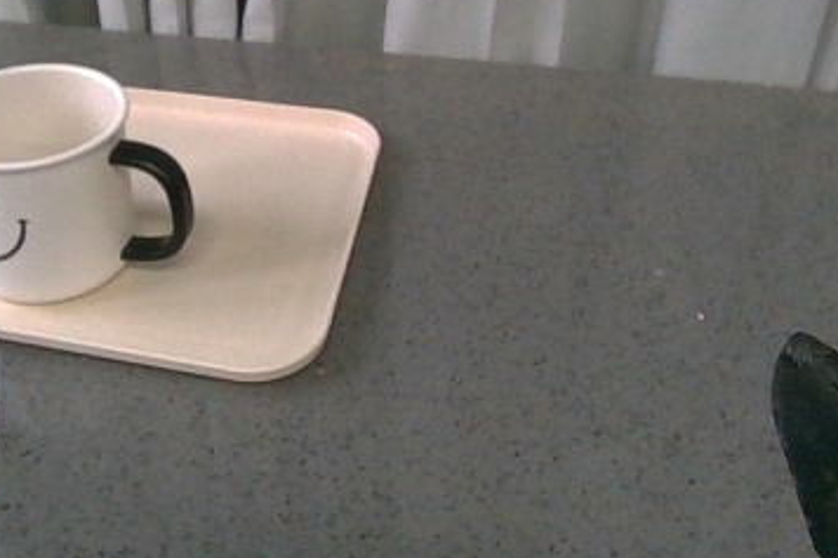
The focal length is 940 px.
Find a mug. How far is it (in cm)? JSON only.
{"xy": [29, 184], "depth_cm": 40.2}
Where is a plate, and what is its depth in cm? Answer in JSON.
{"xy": [260, 257], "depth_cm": 48.2}
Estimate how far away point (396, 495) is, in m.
0.362
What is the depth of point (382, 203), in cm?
52.3
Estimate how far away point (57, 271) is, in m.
0.436
